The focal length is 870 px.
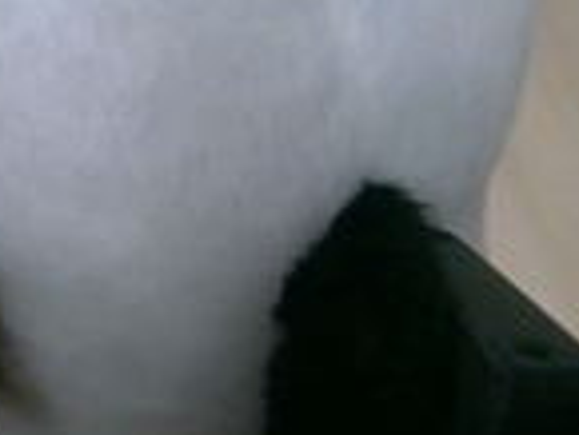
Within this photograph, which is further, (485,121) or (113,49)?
(485,121)

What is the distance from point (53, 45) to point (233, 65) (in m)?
0.02

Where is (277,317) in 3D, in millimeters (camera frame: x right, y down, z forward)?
(-2, 10, 92)

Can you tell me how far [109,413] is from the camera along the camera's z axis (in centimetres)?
9.3

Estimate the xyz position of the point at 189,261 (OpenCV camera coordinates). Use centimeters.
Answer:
(-1.0, 0.4, 8.6)

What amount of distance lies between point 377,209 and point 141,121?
25mm

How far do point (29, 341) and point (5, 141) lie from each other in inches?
0.88

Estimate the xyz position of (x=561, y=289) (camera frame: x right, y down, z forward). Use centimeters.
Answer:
(6.6, 1.8, 24.0)

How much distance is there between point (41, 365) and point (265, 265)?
0.03 metres

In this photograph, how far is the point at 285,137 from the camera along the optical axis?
0.09m

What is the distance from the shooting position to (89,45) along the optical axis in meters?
0.08

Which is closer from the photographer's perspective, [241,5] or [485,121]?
[241,5]

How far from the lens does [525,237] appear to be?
0.24m

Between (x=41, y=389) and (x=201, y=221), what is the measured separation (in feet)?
0.09

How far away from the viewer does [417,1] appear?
9.2cm

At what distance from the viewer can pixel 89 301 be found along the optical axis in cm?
8.7

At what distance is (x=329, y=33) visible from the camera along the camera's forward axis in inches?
3.40

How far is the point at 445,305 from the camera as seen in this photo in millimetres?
84

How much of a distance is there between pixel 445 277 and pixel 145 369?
0.03 meters

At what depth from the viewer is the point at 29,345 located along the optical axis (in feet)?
0.30
